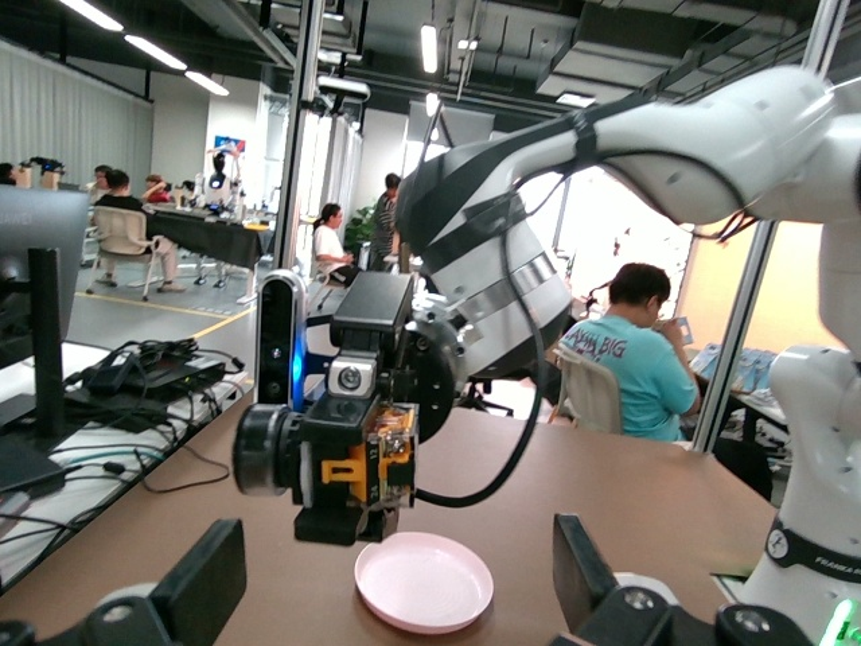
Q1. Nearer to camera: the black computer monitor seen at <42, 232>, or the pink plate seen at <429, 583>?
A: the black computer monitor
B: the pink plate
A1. B

